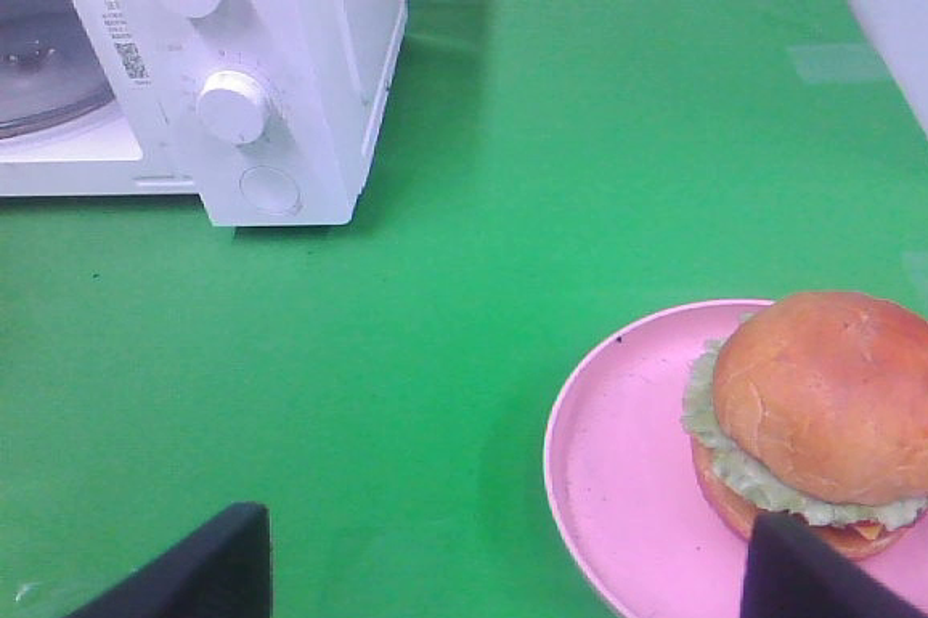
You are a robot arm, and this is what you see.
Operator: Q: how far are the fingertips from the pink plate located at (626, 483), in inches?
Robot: The pink plate located at (626, 483) lies roughly 10.8 inches from the fingertips.
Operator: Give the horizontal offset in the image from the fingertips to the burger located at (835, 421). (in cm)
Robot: The horizontal offset in the image from the tool tip to the burger located at (835, 421) is 12.1 centimeters right.
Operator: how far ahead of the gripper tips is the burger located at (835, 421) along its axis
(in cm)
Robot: Projected onto the approach axis, the distance from the fingertips to the burger located at (835, 421) comes to 16.5 centimeters.
